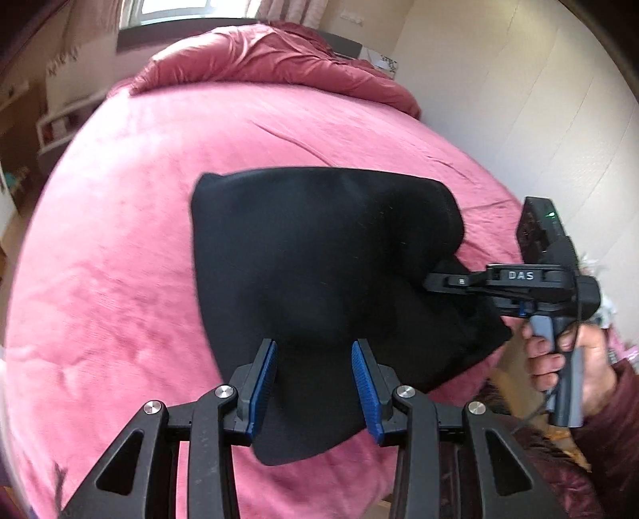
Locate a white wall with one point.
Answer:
(518, 100)

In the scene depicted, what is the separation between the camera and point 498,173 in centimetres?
132.9

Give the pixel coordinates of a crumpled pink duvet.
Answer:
(280,52)

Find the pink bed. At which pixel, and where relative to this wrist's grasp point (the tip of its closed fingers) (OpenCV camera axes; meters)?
(139, 200), offset (-0.234, -0.140, 0.126)

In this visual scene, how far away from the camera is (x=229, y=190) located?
21.7 centimetres

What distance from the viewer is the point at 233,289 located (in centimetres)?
18.4

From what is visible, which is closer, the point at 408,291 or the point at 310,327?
the point at 310,327

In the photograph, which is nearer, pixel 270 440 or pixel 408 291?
pixel 270 440

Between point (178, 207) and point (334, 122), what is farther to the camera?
point (334, 122)

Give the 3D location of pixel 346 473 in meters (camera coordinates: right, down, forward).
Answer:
(0.028, 0.165, 0.158)

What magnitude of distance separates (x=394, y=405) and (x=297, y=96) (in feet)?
3.401

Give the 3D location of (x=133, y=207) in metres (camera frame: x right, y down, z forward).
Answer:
(-0.235, -0.093, 0.247)

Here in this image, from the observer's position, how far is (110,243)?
0.206 meters

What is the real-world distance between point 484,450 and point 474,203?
0.720 meters

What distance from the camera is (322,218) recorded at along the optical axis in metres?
0.204

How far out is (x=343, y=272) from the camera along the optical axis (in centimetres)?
20.0

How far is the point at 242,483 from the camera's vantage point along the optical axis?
5.13 inches

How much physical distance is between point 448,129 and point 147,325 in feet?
7.296

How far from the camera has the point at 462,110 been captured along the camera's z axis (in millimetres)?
1356

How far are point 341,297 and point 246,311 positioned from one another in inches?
2.97
